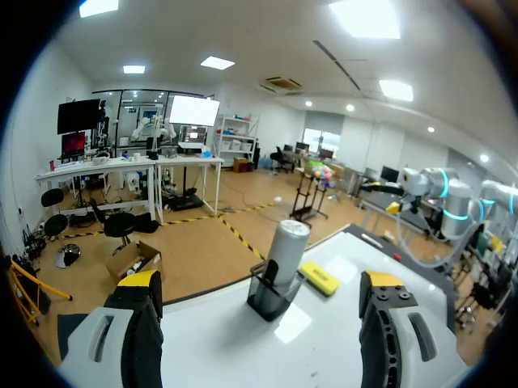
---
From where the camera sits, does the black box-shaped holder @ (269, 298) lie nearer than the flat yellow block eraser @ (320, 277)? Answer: Yes.
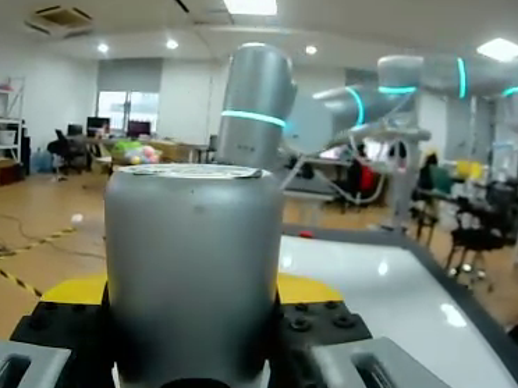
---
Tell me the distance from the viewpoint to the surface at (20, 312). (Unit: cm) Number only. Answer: 111.4
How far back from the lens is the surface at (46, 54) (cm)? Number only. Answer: 395.5
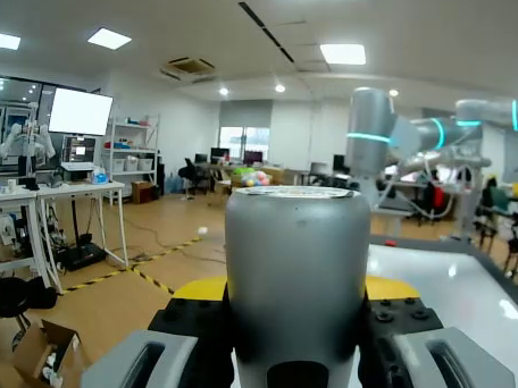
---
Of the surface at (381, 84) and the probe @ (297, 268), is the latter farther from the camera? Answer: No.
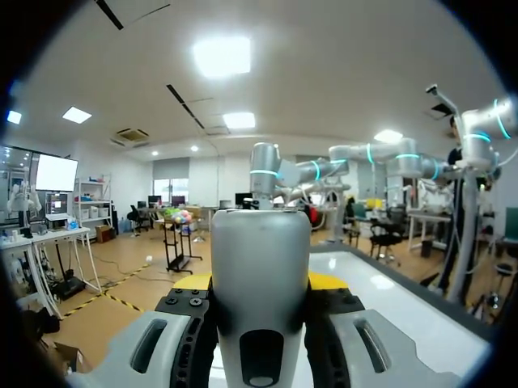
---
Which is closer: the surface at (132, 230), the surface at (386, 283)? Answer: surface at (386, 283)
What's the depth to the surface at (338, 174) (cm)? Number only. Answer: 85.1
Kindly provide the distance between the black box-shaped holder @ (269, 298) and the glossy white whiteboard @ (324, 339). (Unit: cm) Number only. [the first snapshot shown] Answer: 15.5
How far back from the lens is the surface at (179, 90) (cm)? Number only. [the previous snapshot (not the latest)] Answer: 519.1
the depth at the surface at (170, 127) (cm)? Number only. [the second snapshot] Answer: 532.5
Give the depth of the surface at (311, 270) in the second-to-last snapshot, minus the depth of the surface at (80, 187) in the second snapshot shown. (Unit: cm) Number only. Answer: -387.8
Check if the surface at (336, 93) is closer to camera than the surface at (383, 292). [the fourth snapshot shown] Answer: No.
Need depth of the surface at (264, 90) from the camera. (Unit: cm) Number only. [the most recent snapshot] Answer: 220.2
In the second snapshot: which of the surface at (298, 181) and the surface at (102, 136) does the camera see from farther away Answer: surface at (102, 136)
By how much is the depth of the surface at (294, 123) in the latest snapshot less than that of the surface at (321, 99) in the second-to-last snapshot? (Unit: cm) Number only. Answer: 162.3
